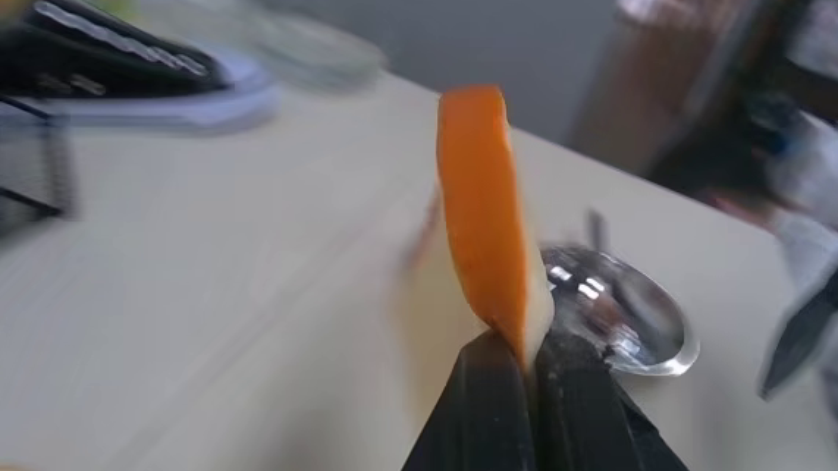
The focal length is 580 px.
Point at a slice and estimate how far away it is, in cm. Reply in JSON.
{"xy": [486, 220], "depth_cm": 9.3}
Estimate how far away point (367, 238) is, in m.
0.436
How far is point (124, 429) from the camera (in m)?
0.270
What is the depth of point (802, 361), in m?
0.279
